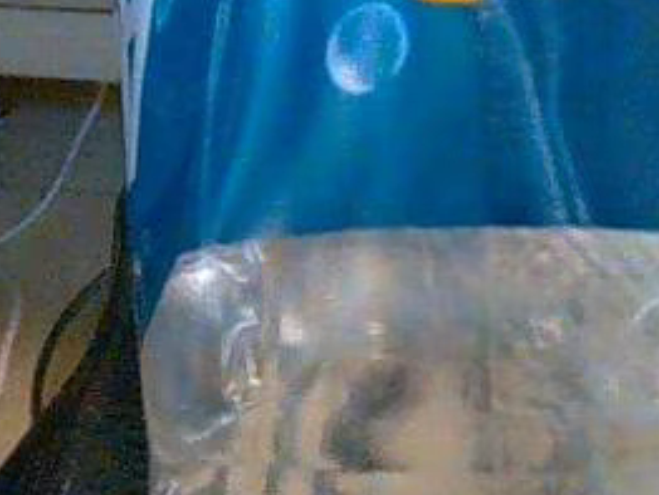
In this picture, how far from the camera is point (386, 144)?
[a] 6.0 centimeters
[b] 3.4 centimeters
[a]
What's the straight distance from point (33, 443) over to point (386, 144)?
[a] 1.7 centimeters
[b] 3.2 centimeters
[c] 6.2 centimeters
[b]
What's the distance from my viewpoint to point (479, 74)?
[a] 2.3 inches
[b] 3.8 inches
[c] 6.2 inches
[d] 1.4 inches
[a]
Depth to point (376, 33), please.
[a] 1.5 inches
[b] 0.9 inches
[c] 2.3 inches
[c]
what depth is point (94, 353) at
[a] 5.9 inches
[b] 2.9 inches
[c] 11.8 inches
[b]
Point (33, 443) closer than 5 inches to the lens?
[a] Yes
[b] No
[a]
